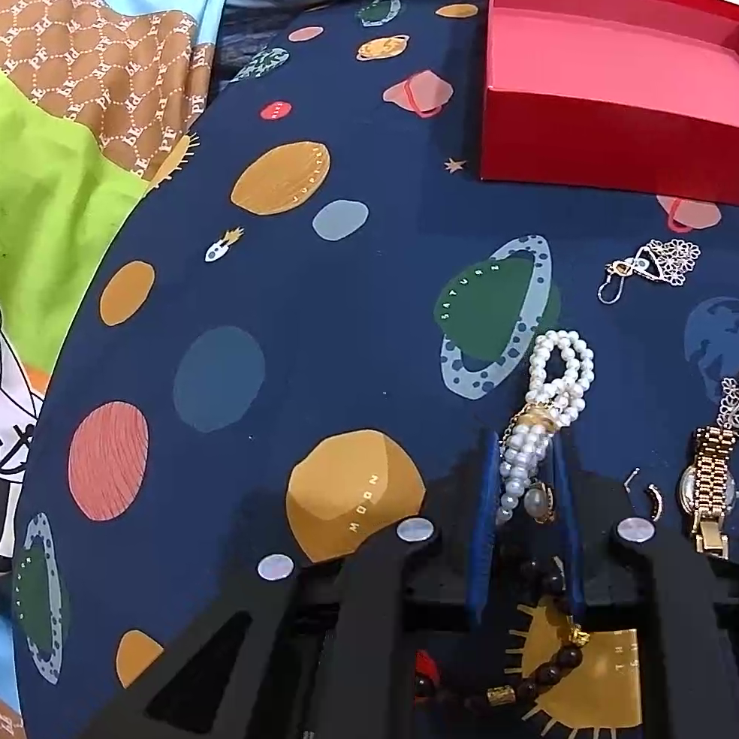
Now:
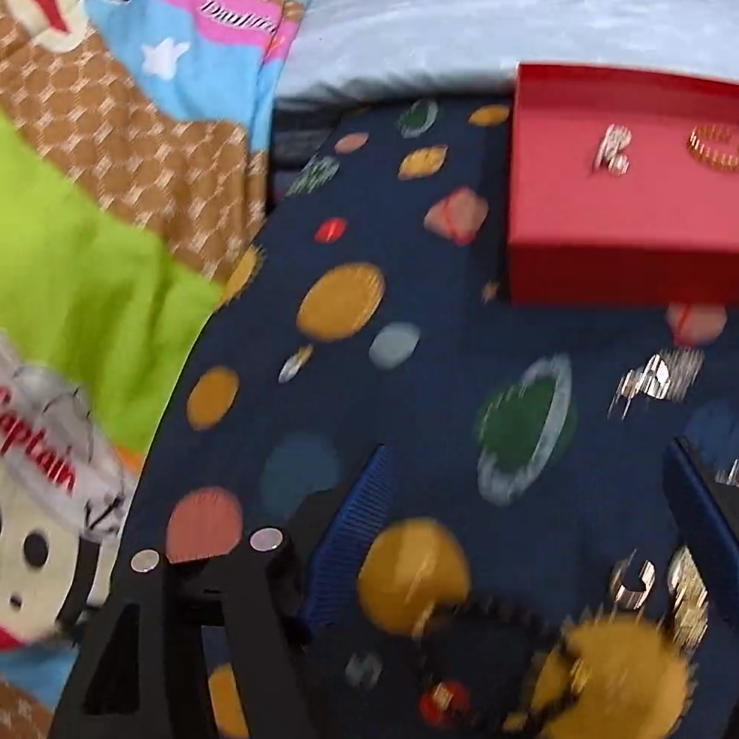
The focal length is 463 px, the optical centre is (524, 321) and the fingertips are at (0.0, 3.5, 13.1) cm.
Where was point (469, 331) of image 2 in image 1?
[430, 204]
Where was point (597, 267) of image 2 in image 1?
[584, 131]
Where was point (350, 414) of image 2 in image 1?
[283, 298]
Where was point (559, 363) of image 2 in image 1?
[535, 243]
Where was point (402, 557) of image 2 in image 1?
[342, 479]
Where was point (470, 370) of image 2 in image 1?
[430, 246]
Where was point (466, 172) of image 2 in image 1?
[430, 58]
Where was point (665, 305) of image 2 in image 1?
[654, 192]
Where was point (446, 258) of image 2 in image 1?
[404, 134]
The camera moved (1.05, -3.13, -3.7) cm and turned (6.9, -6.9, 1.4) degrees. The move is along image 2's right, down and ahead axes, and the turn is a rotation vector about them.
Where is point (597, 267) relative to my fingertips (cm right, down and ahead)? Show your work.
Match in image 1: (584, 131)
Lens distortion: too large to triangulate
Depth by eye ≈ 22.3 cm
Right of the camera = (x - centre x) × depth / focal length = (597 - 524) × 22.3 / 463 = 3.5 cm
Down from the camera = (y - centre y) × depth / focal length = (267 - 321) × 22.3 / 463 = -2.6 cm
From the fingertips = (right, down, depth) - fingertips = (3.5, -2.6, 22.3) - (0.0, 3.5, 13.1) = (3.5, -6.1, 9.2) cm
Would the fingertips close on that exact spot? no
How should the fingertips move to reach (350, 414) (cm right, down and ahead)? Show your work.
Match in image 1: (283, 298)
Lens distortion: too large to triangulate
Depth by eye ≈ 20.8 cm
Right of the camera ≈ -8.4 cm
Down from the camera ≈ 4.4 cm
From the fingertips = (right, down, depth) - fingertips = (-8.4, 4.4, 20.8) - (0.0, 3.5, 13.1) = (-8.4, 0.9, 7.7) cm
Would the fingertips close on that exact spot? no
